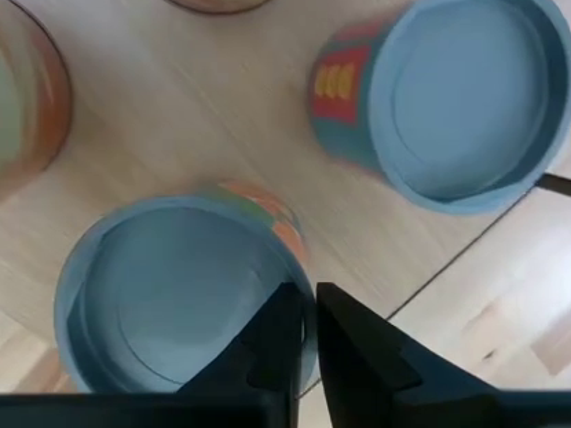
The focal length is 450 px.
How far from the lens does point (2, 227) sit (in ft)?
0.528

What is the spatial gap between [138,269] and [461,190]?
100mm

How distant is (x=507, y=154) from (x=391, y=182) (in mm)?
40

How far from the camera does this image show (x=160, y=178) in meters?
0.170

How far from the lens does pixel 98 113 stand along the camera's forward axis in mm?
157

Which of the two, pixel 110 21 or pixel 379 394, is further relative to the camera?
pixel 110 21

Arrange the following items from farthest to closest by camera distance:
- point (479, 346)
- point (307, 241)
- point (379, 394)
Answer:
point (479, 346), point (307, 241), point (379, 394)

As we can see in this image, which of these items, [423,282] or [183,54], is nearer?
[183,54]

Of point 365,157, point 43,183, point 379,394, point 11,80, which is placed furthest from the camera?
point 43,183

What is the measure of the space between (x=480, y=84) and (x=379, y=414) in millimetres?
107

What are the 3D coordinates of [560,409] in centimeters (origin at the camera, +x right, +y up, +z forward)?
(2.2, -1.6, 3.6)

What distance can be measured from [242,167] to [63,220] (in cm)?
7.2

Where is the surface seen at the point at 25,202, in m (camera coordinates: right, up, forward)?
(-0.097, 0.004, 0.160)

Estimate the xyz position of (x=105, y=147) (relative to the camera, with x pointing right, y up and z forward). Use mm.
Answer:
(-66, 24, 161)

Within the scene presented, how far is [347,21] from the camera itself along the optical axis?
0.553ft

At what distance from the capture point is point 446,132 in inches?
5.42

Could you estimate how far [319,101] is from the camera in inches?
6.30

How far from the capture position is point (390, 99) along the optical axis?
0.129m

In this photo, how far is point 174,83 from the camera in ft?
0.525

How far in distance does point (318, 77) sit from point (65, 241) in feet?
0.374

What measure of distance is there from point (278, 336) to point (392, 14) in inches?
3.87

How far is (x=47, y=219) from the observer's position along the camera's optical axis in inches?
6.47

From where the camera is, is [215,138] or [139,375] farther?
[215,138]
